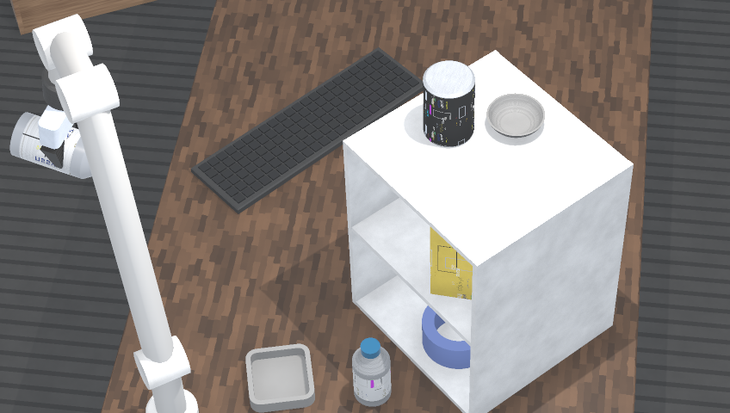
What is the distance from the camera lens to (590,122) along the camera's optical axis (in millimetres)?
3063

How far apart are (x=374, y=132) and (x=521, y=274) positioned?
30.0cm

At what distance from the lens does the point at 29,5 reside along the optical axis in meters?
4.192

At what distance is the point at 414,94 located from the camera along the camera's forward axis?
3111 millimetres

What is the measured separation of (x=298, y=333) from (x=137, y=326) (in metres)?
0.359

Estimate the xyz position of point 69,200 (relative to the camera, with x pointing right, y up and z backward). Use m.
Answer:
(-0.644, 0.012, -3.801)

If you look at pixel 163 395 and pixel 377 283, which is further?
pixel 377 283

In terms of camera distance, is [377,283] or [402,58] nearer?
[377,283]

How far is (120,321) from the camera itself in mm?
3584

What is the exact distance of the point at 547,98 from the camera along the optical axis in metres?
2.572

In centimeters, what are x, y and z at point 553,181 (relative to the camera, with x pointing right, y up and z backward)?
(26.7, 3.6, -246.8)

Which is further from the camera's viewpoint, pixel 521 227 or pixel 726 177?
pixel 726 177

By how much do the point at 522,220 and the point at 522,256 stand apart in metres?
0.054

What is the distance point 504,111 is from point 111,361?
4.221 feet

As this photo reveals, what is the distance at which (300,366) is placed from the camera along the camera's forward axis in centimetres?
274.2

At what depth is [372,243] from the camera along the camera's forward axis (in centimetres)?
264.7

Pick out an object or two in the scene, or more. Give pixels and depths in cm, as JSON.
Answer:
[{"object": "bowl", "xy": [516, 114], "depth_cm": 254.7}, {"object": "tray", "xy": [280, 378], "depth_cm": 272.8}]

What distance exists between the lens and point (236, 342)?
278.0 centimetres
